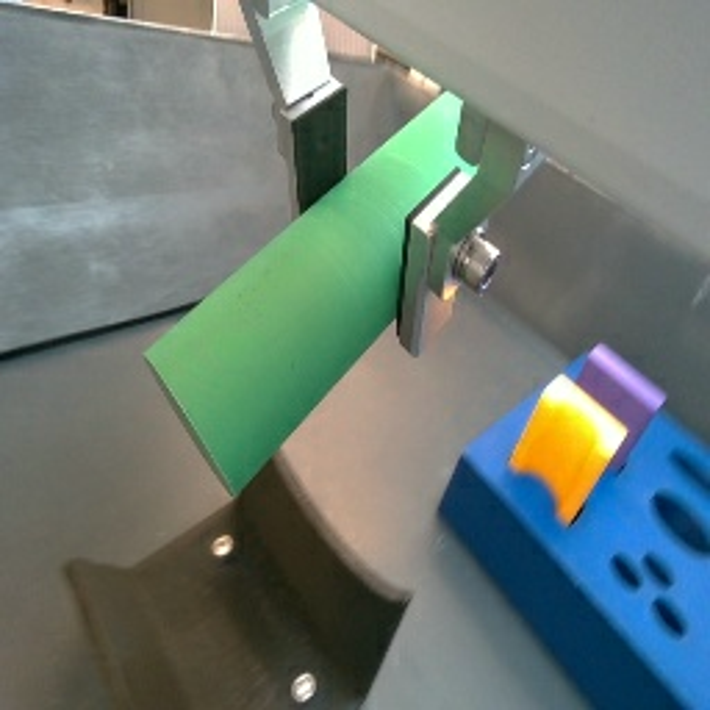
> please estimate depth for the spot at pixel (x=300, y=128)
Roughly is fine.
approx. 0.14 meters
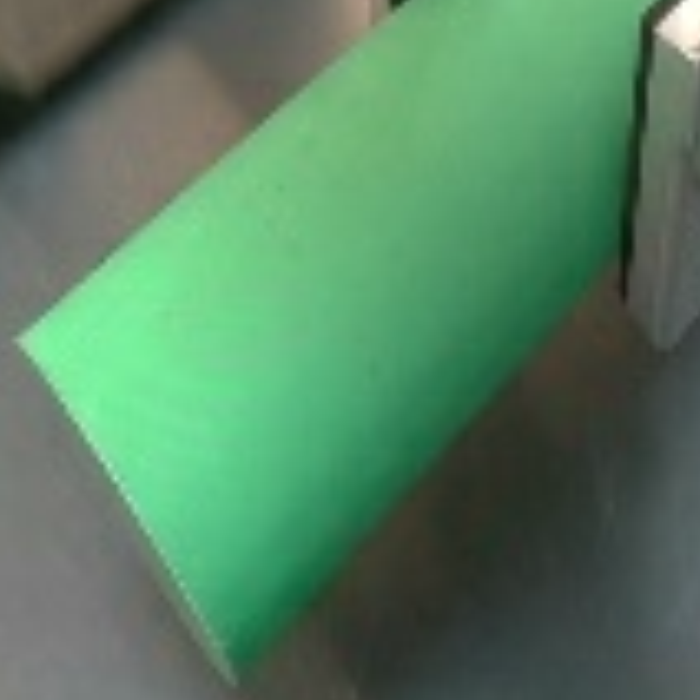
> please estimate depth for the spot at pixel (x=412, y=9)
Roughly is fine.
approx. 0.13 meters
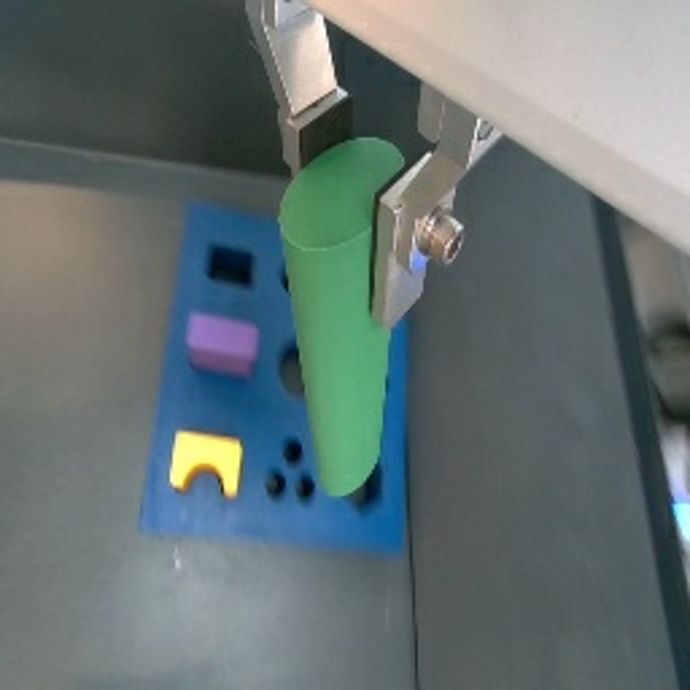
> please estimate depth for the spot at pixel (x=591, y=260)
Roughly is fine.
approx. 0.39 meters
